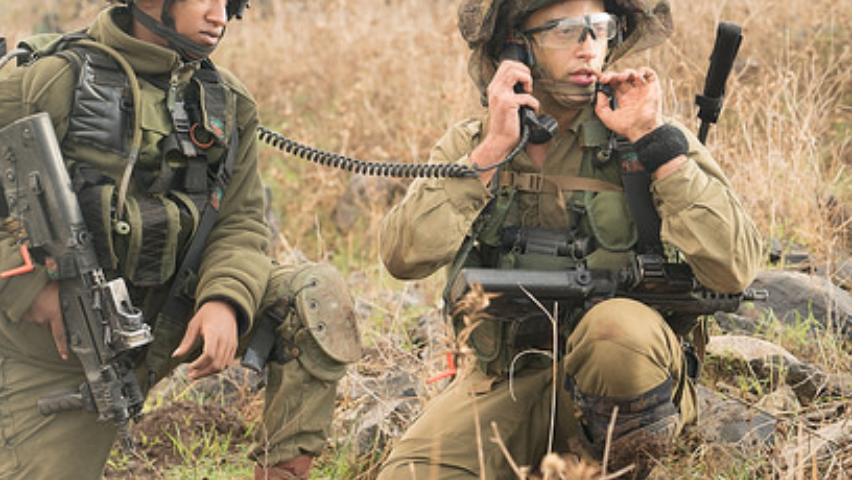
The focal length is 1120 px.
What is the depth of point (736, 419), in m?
3.836
